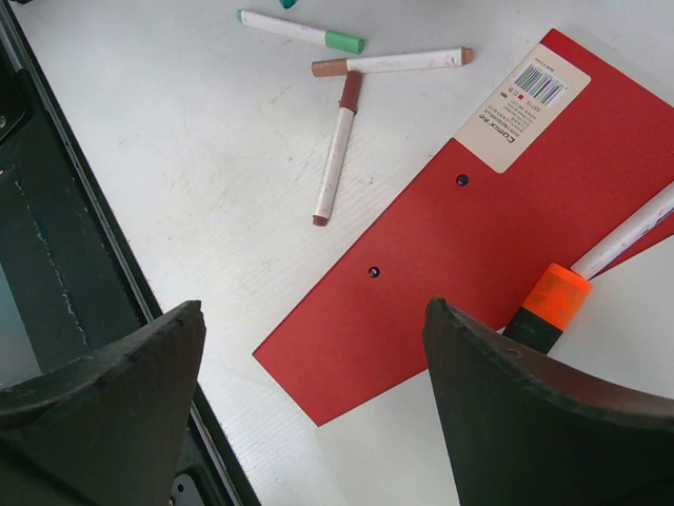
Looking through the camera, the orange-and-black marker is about 26.7 cm away.
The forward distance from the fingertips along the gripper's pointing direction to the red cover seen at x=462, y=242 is 11.8 cm.
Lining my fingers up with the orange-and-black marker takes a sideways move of 14.1 cm right.
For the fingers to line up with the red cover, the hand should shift 9.8 cm right.
